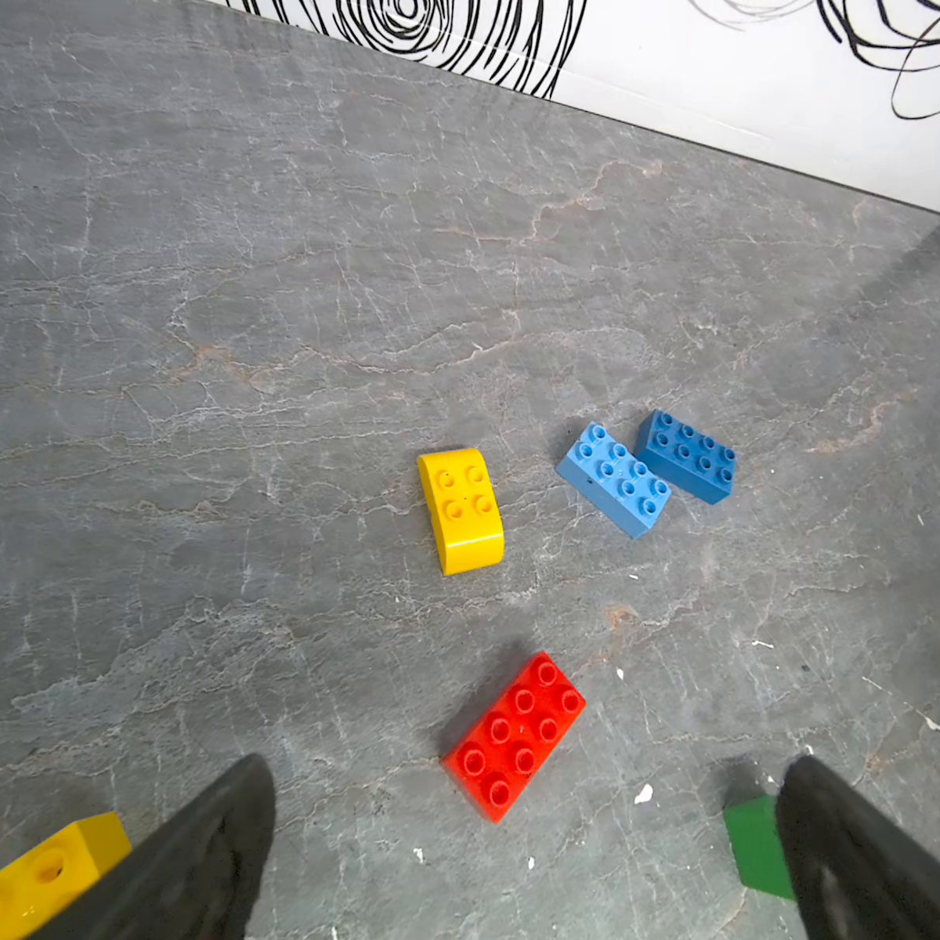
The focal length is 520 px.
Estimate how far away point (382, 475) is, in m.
0.28
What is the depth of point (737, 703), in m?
0.30
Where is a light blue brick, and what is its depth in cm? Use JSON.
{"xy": [601, 468], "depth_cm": 30.5}
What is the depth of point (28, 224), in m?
0.27
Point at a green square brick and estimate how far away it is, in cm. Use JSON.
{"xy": [752, 817], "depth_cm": 25.6}
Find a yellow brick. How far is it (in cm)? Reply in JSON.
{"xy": [454, 475], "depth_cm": 27.4}
